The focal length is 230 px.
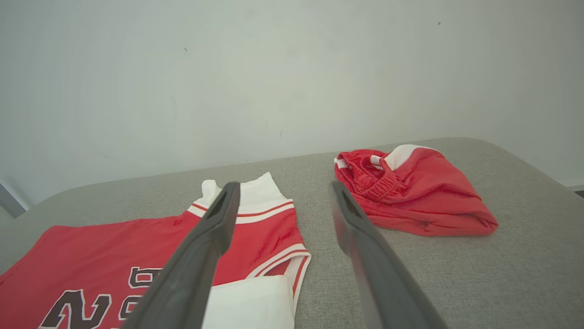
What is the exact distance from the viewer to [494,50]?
0.464 m

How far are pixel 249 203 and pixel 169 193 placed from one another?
0.179m

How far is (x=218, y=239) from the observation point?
0.271ft

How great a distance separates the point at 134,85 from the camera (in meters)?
0.562

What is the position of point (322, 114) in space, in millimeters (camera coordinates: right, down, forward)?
(82, -126, 563)

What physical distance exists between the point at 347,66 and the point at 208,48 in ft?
1.045

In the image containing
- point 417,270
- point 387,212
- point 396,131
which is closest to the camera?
point 417,270

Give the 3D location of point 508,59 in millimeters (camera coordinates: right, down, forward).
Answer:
(481, -232, 470)

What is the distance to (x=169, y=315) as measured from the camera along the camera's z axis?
55 millimetres

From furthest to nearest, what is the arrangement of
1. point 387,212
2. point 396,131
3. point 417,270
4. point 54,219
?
1. point 396,131
2. point 54,219
3. point 387,212
4. point 417,270

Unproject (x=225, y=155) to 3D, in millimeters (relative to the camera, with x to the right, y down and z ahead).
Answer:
(-184, -27, 642)

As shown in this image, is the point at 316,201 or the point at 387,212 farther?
the point at 316,201

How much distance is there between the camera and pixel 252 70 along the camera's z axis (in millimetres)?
525

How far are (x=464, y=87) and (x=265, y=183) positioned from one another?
511 mm

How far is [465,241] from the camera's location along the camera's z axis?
0.754 ft

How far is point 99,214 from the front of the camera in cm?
39.0

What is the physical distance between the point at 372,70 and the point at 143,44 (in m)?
0.532

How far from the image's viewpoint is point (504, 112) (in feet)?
1.718

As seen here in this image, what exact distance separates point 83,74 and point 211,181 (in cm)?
52.2

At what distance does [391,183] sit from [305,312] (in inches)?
6.16

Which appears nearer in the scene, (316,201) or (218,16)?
(316,201)

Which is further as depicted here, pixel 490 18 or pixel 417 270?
pixel 490 18

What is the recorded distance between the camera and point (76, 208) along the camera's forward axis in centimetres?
43.3
